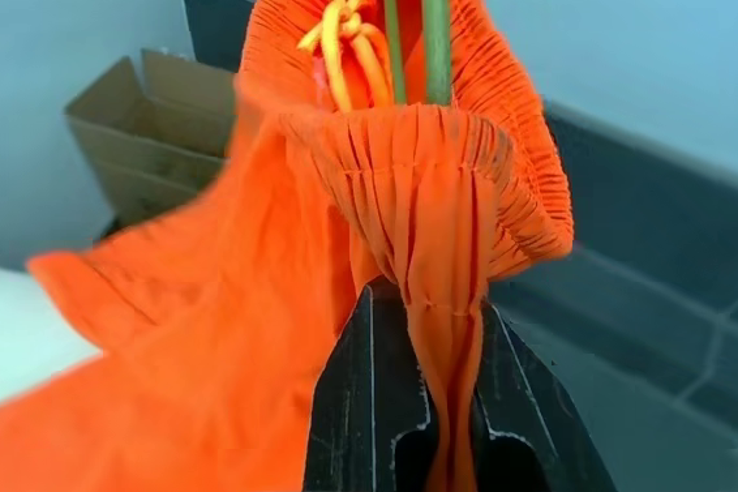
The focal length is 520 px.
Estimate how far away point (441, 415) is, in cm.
6.6
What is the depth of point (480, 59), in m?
0.119
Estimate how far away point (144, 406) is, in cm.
29.0
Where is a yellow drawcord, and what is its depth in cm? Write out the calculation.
Pixel: (342, 26)
Opposite edges: (306, 50), (384, 38)
Span in pixels = √((384 - 306)² + (50 - 38)²) = 79 px
Real span ≈ 2.0 cm
Depth = focal length · real span / span in pixels = 520 · 2.0 / 79 = 13.2 cm
